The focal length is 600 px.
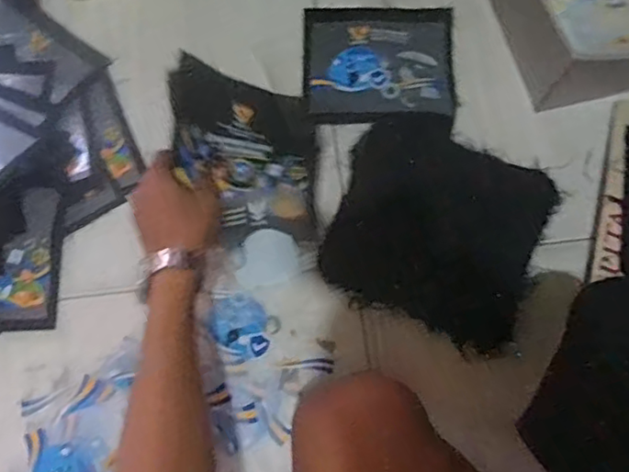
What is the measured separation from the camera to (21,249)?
59.6 centimetres

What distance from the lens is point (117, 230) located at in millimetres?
614

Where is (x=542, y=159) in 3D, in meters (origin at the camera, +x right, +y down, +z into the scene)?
(0.243, -0.082, 0.647)

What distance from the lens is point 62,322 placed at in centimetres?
59.3

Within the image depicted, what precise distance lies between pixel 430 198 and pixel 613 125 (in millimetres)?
223

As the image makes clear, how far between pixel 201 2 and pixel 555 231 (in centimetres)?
47.5

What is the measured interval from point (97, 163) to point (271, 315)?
248 millimetres

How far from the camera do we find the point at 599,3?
0.650 metres

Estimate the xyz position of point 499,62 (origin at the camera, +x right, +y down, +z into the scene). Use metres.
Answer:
(0.209, -0.196, 0.679)

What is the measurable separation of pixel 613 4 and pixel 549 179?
21.0 cm

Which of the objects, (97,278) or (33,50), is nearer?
(97,278)

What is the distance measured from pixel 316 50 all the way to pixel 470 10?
0.607 ft

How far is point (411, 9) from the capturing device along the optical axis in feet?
2.282

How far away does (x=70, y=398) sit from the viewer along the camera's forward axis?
0.572m

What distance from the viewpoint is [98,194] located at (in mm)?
624

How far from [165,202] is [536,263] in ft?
1.189

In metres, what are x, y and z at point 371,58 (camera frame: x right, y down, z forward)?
(0.064, -0.200, 0.668)

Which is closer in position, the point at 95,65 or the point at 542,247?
the point at 542,247

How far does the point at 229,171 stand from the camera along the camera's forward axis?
0.605 m

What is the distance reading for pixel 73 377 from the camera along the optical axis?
577mm
